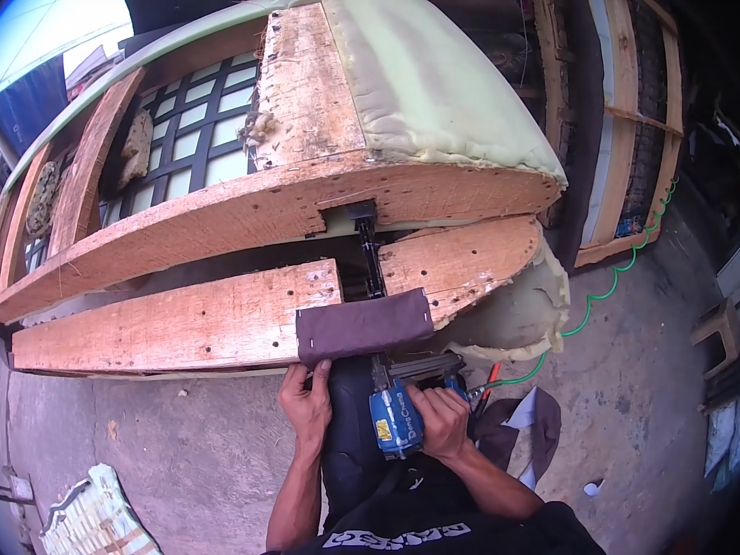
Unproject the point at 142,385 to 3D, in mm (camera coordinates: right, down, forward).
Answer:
(-891, 428, 790)

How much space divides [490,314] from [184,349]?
0.58 metres

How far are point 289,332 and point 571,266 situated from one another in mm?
1053

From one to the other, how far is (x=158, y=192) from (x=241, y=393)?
695 mm

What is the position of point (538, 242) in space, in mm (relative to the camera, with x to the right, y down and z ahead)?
(262, -55, 383)

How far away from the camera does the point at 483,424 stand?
67.6 cm

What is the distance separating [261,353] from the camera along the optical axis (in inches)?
13.26

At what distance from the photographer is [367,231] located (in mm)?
322

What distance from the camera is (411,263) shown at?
1.214 ft

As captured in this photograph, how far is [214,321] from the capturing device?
1.143 feet

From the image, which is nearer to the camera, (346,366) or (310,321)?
(310,321)

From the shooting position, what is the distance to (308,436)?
354 mm

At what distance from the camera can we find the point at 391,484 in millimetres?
400

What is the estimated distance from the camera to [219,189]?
0.755ft

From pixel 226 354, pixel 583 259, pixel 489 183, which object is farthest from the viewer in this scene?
pixel 583 259

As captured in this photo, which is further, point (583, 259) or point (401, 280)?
point (583, 259)

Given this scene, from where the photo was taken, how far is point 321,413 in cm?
36.3

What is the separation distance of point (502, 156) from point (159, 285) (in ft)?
4.46

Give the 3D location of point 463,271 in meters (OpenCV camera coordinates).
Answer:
(0.125, -0.008, 0.367)

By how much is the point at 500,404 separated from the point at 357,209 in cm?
74.2

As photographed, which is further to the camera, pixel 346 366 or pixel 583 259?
pixel 583 259

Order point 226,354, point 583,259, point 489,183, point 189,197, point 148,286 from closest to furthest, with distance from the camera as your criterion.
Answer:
point 189,197, point 489,183, point 226,354, point 583,259, point 148,286

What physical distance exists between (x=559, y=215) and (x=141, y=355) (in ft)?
4.47
